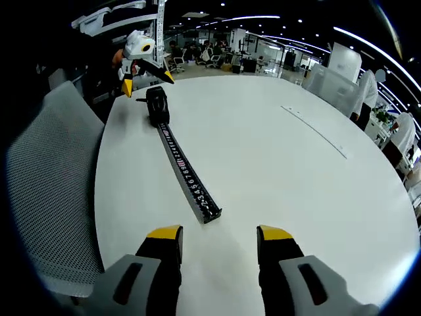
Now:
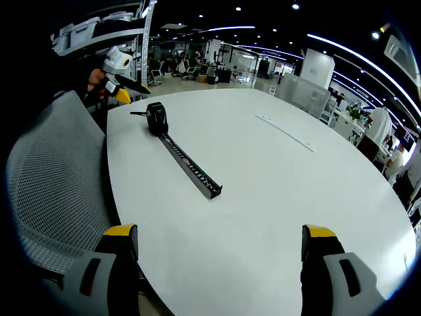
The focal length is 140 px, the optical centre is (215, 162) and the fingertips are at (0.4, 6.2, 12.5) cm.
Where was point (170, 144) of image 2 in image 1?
[167, 138]
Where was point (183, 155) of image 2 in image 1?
[180, 154]
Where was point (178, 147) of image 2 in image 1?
[176, 143]
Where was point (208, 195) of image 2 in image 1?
[202, 219]
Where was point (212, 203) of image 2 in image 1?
[206, 230]
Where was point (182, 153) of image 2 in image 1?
[179, 152]
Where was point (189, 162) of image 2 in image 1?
[185, 165]
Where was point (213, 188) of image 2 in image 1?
[209, 209]
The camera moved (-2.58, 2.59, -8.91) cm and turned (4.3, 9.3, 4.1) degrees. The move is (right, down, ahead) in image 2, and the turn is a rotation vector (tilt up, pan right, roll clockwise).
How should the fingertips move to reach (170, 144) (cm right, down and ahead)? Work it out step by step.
Match in image 1: (167, 138)
Lens distortion: small
With the camera's turn undone = (167, 138) rotated by (-4.3, -9.3, -4.1) degrees = (139, 152)
Shift in x = 139 − 170 = -31 px
Pixels from centre = 139 − 215 = -76 px
Depth = (focal length × move right − pixels from centre × move ahead) / shift = (140 × (-2.58) − (-76) × (-8.91)) / (-31) = (-361.2 − 677.16) / (-31) = -1038.36 / (-31) = 33.5 cm
Right of the camera ≈ -11.4 cm
Down from the camera ≈ -4.4 cm
Offset = (right, down, depth) − fingertips = (-11.4, -4.4, 33.5) − (0.4, 6.2, 12.5) = (-11.8, -10.6, 21.0) cm
Between the fingers? no
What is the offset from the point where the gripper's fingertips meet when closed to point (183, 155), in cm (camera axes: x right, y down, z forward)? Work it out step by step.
Match in image 1: (180, 154)
Lens distortion: small
With the camera's turn undone = (180, 154) rotated by (-4.3, -9.3, -4.1) degrees = (155, 168)
Shift in x = 155 − 183 = -28 px
Pixels from centre = 155 − 215 = -60 px
Depth = (focal length × move right − pixels from centre × move ahead) / shift = (140 × (-2.58) − (-60) × (-8.91)) / (-28) = (-361.2 − 534.6) / (-28) = -895.8 / (-28) = 32.0 cm
Right of the camera = (x − centre x) × depth / focal length = (183 − 215) × 32.0 / 140 = -7.3 cm
Down from the camera = (y − centre y) × depth / focal length = (155 − 162) × 32.0 / 140 = -1.6 cm
Offset = (right, down, depth) − fingertips = (-7.3, -1.6, 32.0) − (0.4, 6.2, 12.5) = (-7.7, -7.8, 19.5) cm
Between the fingers? no
